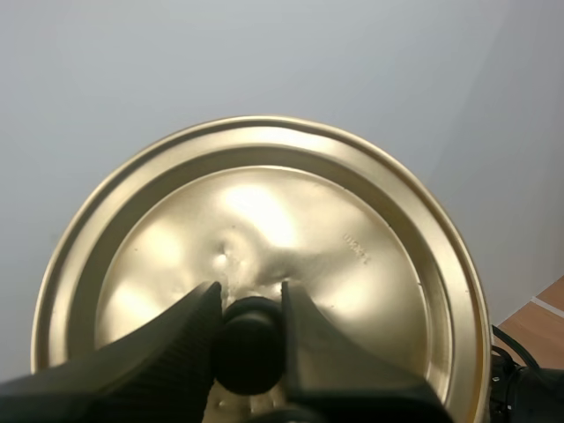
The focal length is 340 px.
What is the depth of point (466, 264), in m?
0.127
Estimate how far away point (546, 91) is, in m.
0.521
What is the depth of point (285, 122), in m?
0.137
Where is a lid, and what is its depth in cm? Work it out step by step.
Position in the image: (253, 204)
Edge pixels: (65, 232), (477, 282)
Size in pixels = sqrt((477 - 65)^2 + (282 - 232)^2) = 415 px
Real size: about 16.1 cm
Depth = focal length * real size / size in pixels = 340 * 16.1 / 415 = 13.2 cm
